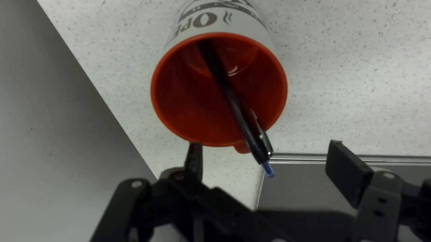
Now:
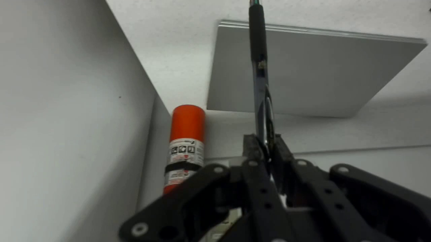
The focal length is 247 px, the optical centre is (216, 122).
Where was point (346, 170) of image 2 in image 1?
on the gripper
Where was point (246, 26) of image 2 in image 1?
[302, 160]
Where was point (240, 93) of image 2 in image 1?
hidden
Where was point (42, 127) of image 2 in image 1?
out of view
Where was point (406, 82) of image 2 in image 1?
out of view
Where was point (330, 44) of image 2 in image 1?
[412, 171]
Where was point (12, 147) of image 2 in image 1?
out of view
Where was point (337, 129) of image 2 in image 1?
out of view
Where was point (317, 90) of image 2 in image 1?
hidden
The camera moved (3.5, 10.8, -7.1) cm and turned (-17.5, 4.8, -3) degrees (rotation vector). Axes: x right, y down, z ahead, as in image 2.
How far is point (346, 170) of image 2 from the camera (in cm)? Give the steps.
Match in image 1: it moves with the camera, so can't triangulate
Estimated depth: about 11.8 cm
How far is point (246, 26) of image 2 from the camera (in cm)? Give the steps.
Match in image 1: (302, 160)
Lens distortion: small
With the camera's turn undone = (302, 160) rotated by (17.5, -4.8, 3) degrees = (279, 88)
Parallax in y = 88 - 26 = 62 px
Pixels from centre = 88 - 122 = -34 px
Depth = (focal length * move down - pixels from centre * move ahead) / parallax = (247 * 10.8 - (-34) * (-7.1)) / 62 = (2667.6 - 241.4) / 62 = 2426.2 / 62 = 39.1 cm
